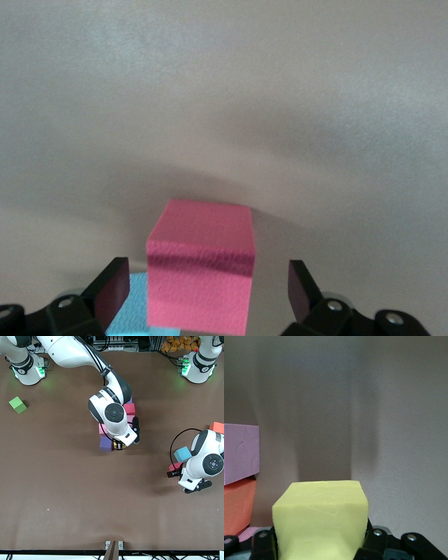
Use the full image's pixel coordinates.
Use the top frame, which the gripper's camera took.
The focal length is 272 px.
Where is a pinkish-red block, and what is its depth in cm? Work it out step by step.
Location: (201, 270)
Opposite edges: (146, 261), (253, 272)
Size in the image = sqrt((253 - 146)**2 + (272 - 261)**2) = 108 px
Actual size ~ 5.9 cm
Depth = focal length * actual size / size in the image = 272 * 5.9 / 108 = 14.9 cm
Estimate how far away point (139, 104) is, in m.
0.18
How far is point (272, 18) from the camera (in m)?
0.16
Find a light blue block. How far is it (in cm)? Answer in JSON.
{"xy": [130, 308], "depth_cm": 18.6}
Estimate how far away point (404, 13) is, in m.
0.16
